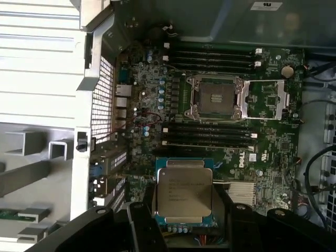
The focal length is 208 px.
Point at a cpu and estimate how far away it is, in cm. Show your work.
Location: (184, 193)
Edge pixels: (181, 222), (183, 158)
Size in the image = sqrt((183 - 181)^2 + (222 - 158)^2) = 64 px
Real size: about 4.9 cm
Depth = focal length * real size / size in the image = 208 * 4.9 / 64 = 15.9 cm
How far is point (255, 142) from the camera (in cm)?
33.5
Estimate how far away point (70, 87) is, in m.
0.372
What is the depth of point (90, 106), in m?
0.199
